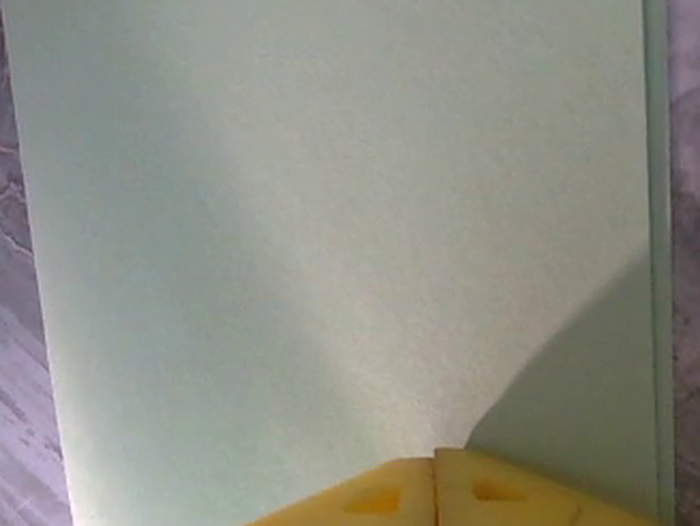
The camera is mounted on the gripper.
[INFO] the paper at (x=320, y=95) camera range (cm): 9.2
[INFO] distance from camera to pixel (x=305, y=276) (cm): 10.2
[INFO] nearer to lens (pixel (x=328, y=443) / pixel (x=103, y=236)): pixel (x=328, y=443)
[INFO] pixel (x=31, y=450) camera distance (cm): 16.6
[INFO] depth reading for pixel (x=305, y=176) (cm): 9.7
[INFO] pixel (x=217, y=152) depth (from camera) (cm): 10.6
